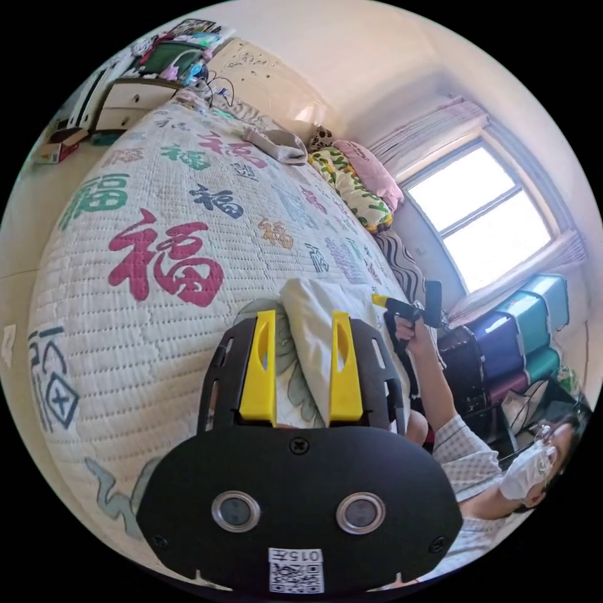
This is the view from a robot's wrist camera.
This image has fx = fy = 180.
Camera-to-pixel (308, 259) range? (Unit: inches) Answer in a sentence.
The z-distance from the camera to pixel (308, 259) is 14.2 inches.
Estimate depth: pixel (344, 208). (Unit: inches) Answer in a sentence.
Along the camera's viewing axis, pixel (344, 208) is 43.1 inches out.
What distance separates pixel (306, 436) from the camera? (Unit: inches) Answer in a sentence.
The camera is separated from pixel (306, 436) by 1.9 inches.
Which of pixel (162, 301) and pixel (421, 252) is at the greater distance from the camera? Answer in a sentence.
Of pixel (162, 301) and pixel (421, 252), the one with the larger depth is pixel (421, 252).
